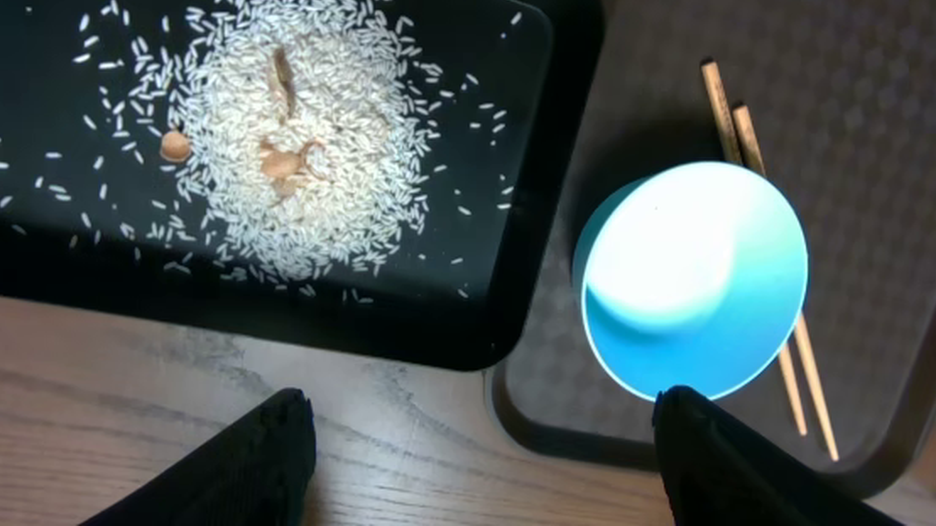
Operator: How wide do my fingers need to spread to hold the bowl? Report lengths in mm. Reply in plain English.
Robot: Approximately 114 mm.
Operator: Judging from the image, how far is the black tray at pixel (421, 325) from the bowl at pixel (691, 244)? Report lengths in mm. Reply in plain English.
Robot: Approximately 155 mm.
